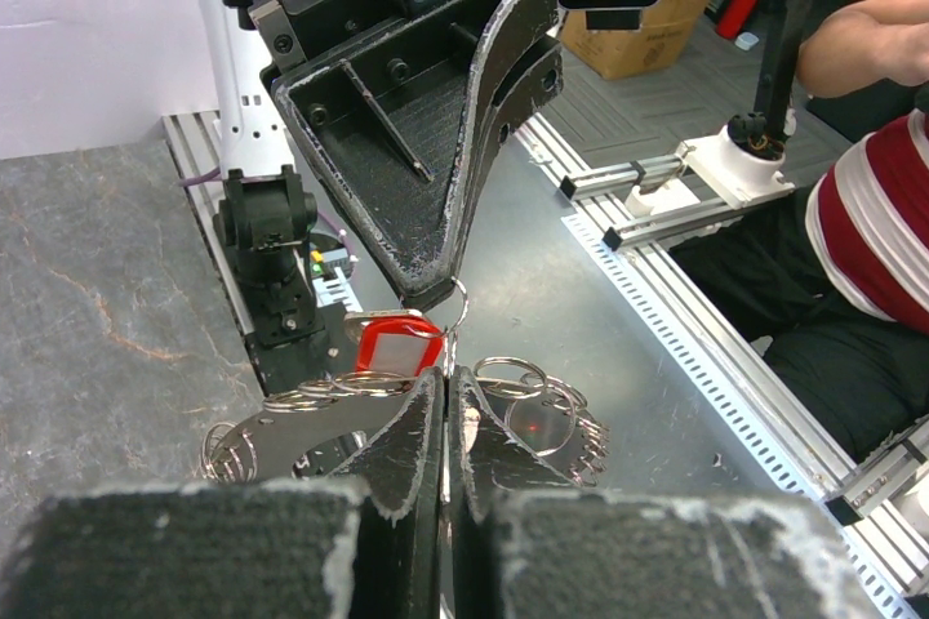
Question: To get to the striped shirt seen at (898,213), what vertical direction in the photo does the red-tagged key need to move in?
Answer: up

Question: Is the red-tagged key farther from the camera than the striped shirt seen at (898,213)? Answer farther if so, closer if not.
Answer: closer

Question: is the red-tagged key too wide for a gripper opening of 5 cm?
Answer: nope

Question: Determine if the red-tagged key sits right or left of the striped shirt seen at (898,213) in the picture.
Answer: left

